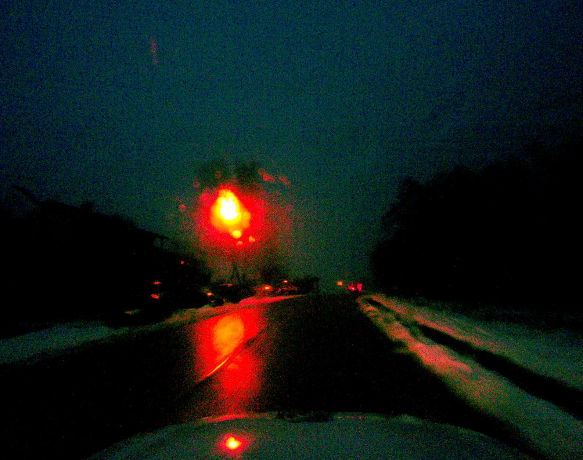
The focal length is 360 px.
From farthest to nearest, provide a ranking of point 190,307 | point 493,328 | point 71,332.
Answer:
point 190,307 → point 71,332 → point 493,328

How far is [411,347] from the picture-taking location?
681 centimetres

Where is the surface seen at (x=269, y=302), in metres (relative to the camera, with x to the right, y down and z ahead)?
(-1.68, 5.47, 26.59)

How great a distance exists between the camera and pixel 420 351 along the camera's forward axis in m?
6.54

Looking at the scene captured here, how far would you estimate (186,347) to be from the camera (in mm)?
8175

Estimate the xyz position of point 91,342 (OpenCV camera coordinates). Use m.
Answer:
(-4.77, 2.65, 8.29)

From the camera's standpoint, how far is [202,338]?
9225 mm

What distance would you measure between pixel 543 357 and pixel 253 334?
6.76 metres

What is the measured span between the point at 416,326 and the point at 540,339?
3.61 m

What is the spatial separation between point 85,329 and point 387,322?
8.86m

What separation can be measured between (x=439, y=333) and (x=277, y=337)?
422cm

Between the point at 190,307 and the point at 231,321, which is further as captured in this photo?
the point at 190,307

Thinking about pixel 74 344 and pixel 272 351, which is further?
pixel 74 344

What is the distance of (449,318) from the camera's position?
1084 cm

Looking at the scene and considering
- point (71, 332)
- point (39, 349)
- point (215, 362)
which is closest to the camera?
point (215, 362)

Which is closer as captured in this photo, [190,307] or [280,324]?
[280,324]

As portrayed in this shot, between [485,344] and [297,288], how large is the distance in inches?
1643

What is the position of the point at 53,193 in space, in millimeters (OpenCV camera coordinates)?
(-1069, -152, 1656)

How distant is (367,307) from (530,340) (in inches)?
387

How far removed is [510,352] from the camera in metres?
6.05

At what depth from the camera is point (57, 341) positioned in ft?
26.7

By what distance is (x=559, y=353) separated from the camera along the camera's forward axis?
572 cm

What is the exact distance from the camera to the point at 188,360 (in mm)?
6734
